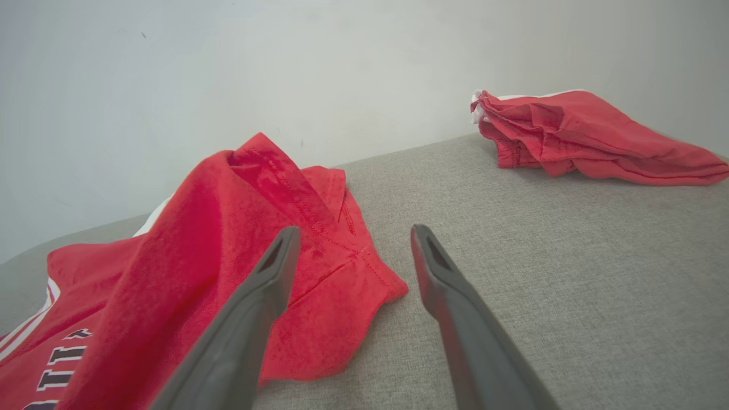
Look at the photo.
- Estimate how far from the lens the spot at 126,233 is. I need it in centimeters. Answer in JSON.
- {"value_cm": 36.8}
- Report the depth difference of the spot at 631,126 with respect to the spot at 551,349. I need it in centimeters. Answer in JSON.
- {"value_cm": 12.2}
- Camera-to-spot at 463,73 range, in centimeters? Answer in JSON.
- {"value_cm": 47.9}
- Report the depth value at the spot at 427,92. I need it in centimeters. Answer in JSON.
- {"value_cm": 49.5}
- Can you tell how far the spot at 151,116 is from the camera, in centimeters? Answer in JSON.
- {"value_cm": 50.3}
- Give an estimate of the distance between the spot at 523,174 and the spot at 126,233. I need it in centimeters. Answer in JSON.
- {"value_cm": 49.7}
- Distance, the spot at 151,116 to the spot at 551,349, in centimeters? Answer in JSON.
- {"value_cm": 67.5}
